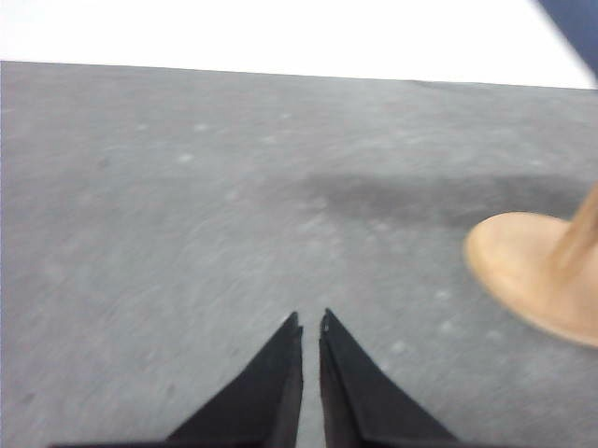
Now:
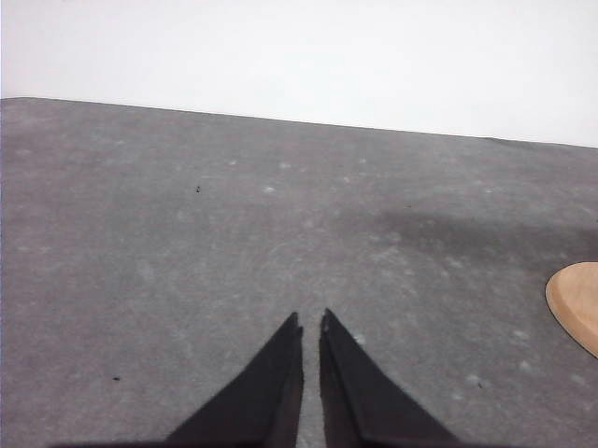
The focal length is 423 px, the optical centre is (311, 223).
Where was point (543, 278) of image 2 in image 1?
[463, 233]
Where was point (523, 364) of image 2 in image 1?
[445, 325]
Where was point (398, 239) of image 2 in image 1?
[325, 205]
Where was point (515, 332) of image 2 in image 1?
[437, 293]
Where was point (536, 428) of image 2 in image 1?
[457, 389]
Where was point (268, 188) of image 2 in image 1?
[185, 156]
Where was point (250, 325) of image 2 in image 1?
[174, 320]
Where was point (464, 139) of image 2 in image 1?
[389, 84]
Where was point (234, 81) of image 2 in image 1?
[135, 28]
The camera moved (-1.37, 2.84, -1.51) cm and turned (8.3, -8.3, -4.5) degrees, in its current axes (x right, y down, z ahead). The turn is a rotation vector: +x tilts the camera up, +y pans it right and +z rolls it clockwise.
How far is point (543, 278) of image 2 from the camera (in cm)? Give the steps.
Match in image 1: (463, 233)
Lens distortion: small
Without the rotation = (463, 233) rotated by (-8.3, 8.3, 4.5) degrees = (536, 313)
Shift in y = 313 - 278 = 35 px
Pixels from centre = 313 - 223 = 90 px
Depth = (focal length × move down - pixels from centre × move ahead) / shift = (423 × 2.84 - 90 × (-1.51)) / 35 = (1201.32 - (-135.9)) / 35 = 1337.22 / 35 = 38.2 cm
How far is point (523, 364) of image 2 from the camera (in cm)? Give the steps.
Match in image 1: (445, 325)
Lens distortion: small
Without the rotation = (445, 325) rotated by (-8.3, 8.3, 4.5) degrees = (513, 415)
Shift in y = 415 - 364 = 51 px
Pixels from centre = 415 - 223 = 192 px
Depth = (focal length × move down - pixels from centre × move ahead) / shift = (423 × 2.84 - 192 × (-1.51)) / 51 = (1201.32 - (-289.92)) / 51 = 1491.24 / 51 = 29.2 cm
